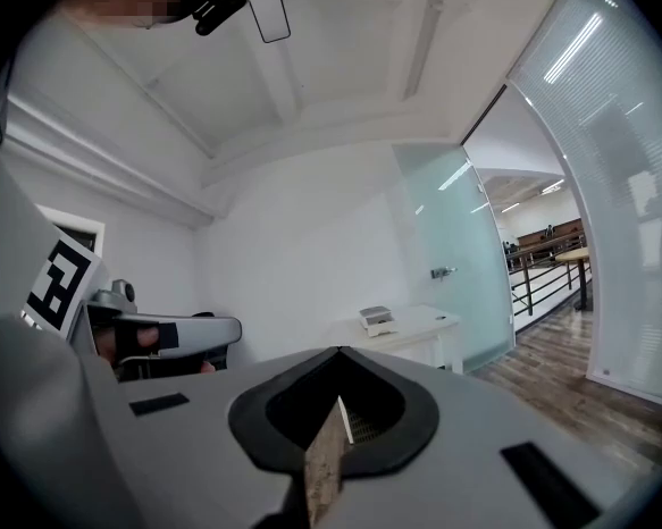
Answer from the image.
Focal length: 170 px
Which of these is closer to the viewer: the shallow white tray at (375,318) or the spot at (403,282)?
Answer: the shallow white tray at (375,318)
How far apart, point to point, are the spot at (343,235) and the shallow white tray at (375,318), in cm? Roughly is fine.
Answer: 78 cm
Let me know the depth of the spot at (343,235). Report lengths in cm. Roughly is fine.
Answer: 151 cm
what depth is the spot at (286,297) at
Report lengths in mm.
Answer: 1523 mm
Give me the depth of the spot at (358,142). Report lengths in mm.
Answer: 1586 mm
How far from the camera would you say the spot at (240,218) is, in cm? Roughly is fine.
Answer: 165 cm
